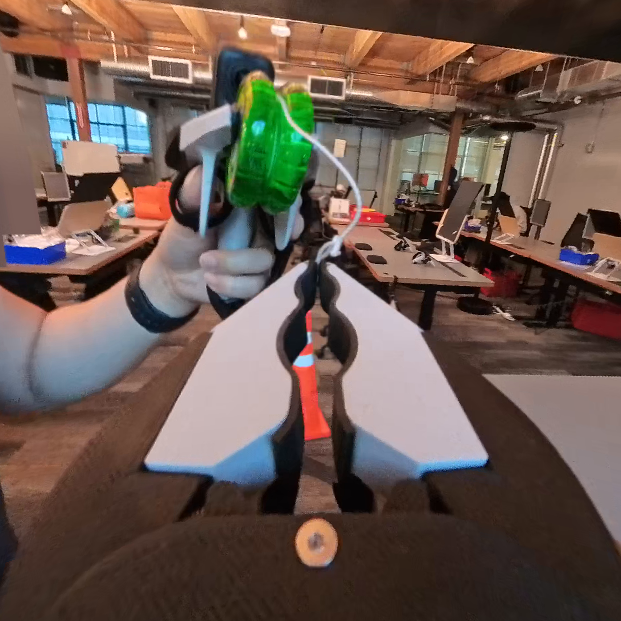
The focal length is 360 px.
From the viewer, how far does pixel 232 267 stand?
0.778ft

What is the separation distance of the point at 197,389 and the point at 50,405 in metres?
0.379

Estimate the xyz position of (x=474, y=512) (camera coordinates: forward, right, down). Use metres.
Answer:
(0.058, 0.026, 0.032)

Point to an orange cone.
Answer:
[310,392]

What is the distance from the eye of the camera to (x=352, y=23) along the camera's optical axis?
2.489 metres

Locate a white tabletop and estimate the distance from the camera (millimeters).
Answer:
[618,467], 805 millimeters

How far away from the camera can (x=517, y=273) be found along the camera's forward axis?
438.2 centimetres

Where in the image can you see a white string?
(356,194)

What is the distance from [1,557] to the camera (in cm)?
34.1

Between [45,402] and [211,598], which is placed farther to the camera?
[45,402]

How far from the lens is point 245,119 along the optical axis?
0.453 feet

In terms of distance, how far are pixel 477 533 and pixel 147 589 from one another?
45mm

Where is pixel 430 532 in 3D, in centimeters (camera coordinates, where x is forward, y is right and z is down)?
(5.2, 1.7, 3.1)

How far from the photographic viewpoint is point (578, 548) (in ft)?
0.175

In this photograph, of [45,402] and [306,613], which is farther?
[45,402]

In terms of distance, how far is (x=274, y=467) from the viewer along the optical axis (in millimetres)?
75

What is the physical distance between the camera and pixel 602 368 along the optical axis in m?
2.909

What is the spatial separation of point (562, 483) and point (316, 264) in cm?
9.4

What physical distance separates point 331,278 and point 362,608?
0.285ft
